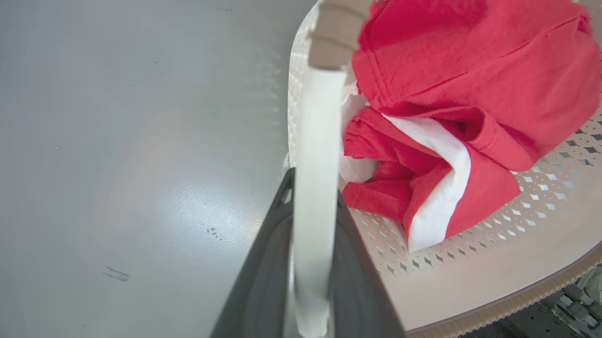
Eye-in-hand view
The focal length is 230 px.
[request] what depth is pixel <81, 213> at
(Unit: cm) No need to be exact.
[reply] Around 19 cm
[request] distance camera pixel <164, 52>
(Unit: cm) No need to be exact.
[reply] Around 17 cm
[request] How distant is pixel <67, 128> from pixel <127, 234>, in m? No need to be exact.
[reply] Around 0.10 m
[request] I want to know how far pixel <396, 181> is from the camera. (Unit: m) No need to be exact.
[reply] Around 0.19 m
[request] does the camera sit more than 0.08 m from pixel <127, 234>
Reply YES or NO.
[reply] YES
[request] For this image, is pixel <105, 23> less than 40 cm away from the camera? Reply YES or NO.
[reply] YES
